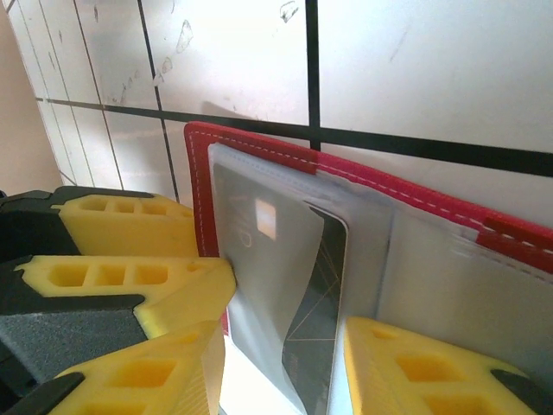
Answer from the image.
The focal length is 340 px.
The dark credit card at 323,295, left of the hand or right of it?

right

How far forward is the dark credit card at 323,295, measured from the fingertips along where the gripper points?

0.6 centimetres

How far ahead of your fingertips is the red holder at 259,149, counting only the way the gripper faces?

3.1 centimetres

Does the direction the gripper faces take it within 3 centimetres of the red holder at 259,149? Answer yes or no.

no

